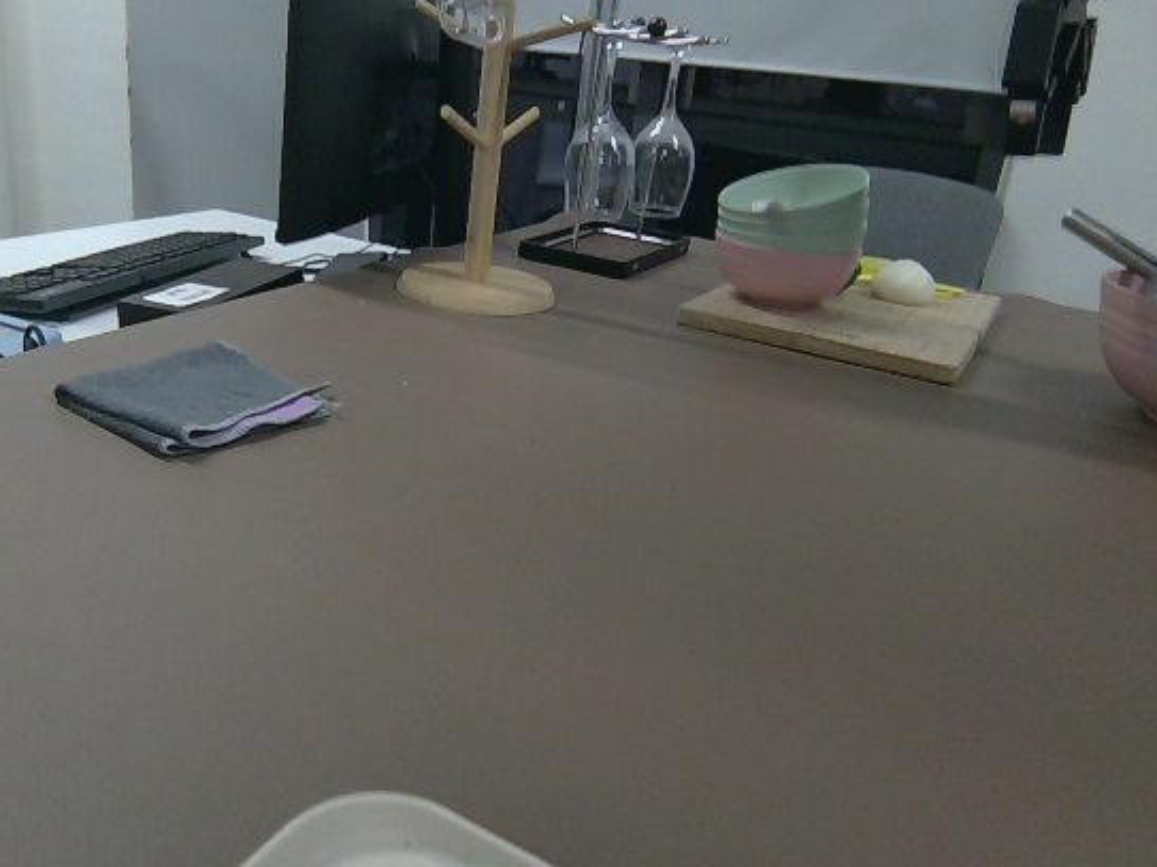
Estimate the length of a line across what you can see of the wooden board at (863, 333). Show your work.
Actual size: about 25.2 cm
Edge pixels: (692, 327), (980, 338)
Size in pixels = sqrt((980 - 692)^2 + (338 - 327)^2) = 288 px
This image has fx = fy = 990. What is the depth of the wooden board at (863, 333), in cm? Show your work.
Distance = focal length * actual size / size in pixels = 990 * 25.2 / 288 = 86.6 cm
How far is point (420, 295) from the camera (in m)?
0.899
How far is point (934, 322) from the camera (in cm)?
91.7
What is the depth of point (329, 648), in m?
0.392
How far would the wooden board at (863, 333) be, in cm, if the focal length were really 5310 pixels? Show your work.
Distance = focal length * actual size / size in pixels = 5310 * 25.2 / 288 = 464.6 cm
